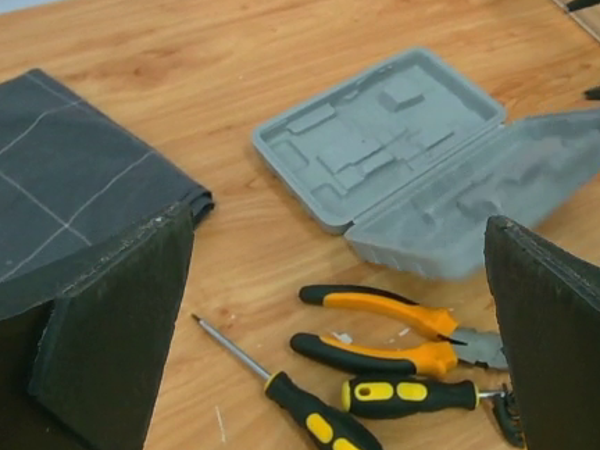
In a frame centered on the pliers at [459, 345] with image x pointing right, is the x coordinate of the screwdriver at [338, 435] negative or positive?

Negative.

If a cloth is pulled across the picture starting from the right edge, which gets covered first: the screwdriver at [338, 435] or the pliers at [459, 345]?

The pliers.

